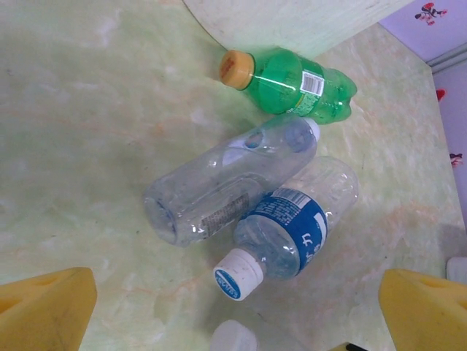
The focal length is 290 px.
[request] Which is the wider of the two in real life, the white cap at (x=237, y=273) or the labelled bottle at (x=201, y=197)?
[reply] The labelled bottle
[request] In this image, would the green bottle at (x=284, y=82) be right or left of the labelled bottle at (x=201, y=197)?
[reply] Right
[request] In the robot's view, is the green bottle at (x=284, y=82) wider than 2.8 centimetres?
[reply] Yep
